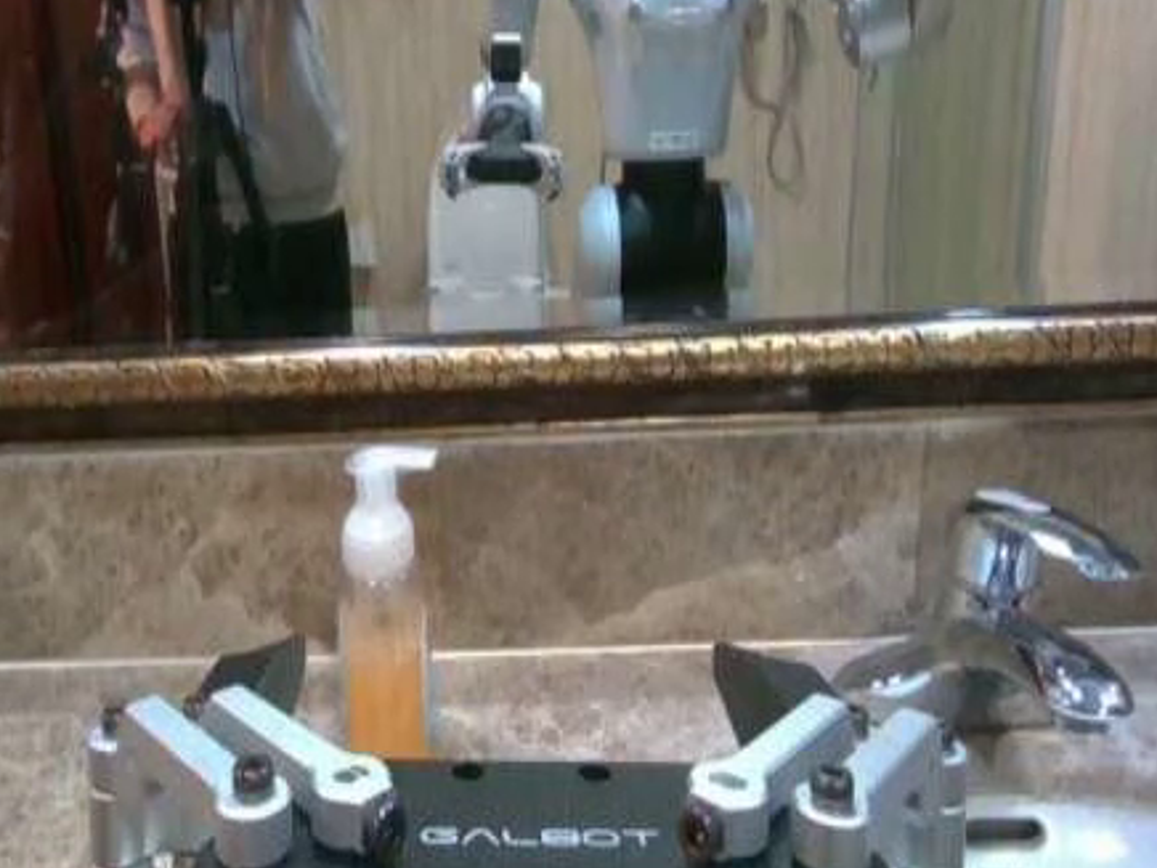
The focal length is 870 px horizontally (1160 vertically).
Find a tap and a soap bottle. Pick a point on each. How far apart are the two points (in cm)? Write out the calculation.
Tap: pixel (983, 662), depth ≈ 39.3 cm
Soap bottle: pixel (383, 606), depth ≈ 40.3 cm
Gap across the image ≈ 27.6 cm
Depth gap = 40.3 - 39.3 = 1.0 cm
Distance = sqrt(gap across the image^2 + depth gap^2) = sqrt(27.6^2 + 1.0^2) = 27.6 cm
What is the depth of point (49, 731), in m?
0.46
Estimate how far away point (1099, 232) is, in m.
1.50
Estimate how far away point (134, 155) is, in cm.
127.6
